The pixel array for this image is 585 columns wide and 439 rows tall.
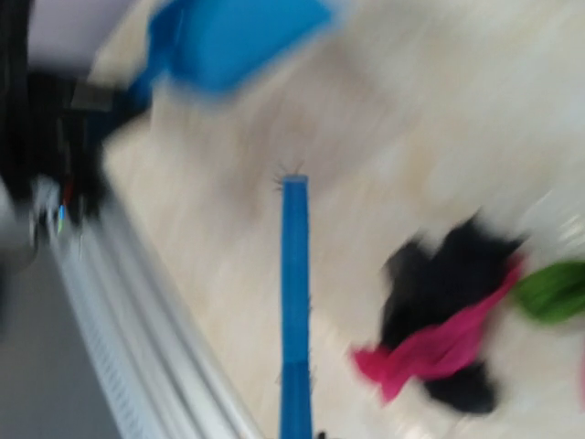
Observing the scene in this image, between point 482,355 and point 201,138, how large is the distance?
0.321 meters

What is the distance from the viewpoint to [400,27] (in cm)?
34.4

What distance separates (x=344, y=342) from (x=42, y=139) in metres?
0.226

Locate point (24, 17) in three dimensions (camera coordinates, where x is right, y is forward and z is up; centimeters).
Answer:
(-13.9, 21.5, 10.7)

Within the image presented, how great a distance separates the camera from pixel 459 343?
222mm

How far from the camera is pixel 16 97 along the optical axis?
24.3cm

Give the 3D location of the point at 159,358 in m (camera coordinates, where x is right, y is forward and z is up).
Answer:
(-0.112, 0.391, -0.122)

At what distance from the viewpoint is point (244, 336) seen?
344mm

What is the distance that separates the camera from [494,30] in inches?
11.61

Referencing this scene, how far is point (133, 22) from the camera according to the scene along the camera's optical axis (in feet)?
2.080

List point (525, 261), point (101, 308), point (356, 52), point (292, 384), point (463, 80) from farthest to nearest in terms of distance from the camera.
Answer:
point (101, 308) > point (356, 52) > point (463, 80) > point (525, 261) > point (292, 384)

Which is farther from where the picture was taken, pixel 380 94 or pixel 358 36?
pixel 358 36

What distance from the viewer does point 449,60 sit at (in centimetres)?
31.0

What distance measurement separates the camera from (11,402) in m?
0.407

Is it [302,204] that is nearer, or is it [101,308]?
[302,204]

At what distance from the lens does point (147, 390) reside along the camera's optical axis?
38.9cm

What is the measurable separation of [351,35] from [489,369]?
27.8 cm

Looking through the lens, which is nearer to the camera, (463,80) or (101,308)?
(463,80)

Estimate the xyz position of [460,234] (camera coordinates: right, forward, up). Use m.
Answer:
(0.098, 0.257, -0.008)

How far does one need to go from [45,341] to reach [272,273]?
30.0cm

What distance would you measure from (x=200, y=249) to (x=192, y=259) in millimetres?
13

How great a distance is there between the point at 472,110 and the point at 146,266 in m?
0.320

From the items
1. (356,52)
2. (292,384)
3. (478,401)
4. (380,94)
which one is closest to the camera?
(292,384)
